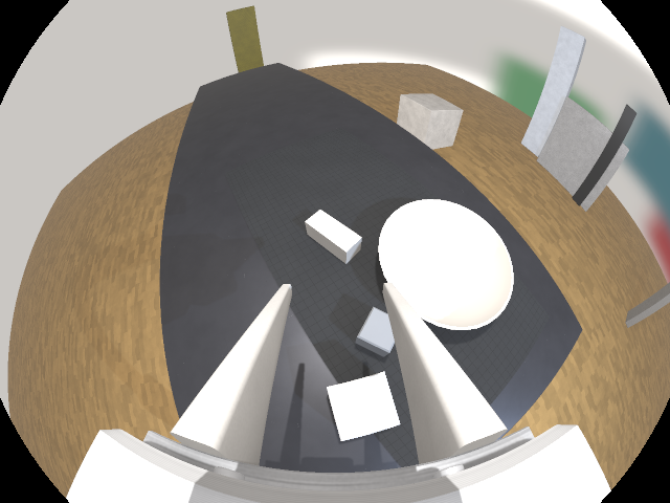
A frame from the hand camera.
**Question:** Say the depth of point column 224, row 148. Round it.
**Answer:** 17 inches

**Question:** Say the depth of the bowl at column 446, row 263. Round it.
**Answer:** 10 inches

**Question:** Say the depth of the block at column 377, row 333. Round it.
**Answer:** 7 inches

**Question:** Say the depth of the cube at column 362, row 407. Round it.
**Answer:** 5 inches

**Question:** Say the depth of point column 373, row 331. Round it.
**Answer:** 7 inches

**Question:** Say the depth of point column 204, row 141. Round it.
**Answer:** 18 inches

